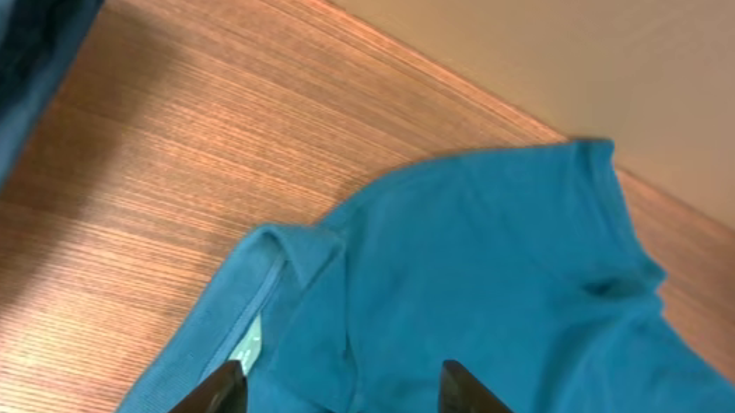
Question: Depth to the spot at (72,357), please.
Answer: about 23.5 centimetres

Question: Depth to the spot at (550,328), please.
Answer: about 39.1 centimetres

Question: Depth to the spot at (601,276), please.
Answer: about 43.4 centimetres

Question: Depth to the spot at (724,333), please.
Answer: about 50.7 centimetres

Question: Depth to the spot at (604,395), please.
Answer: about 39.8 centimetres

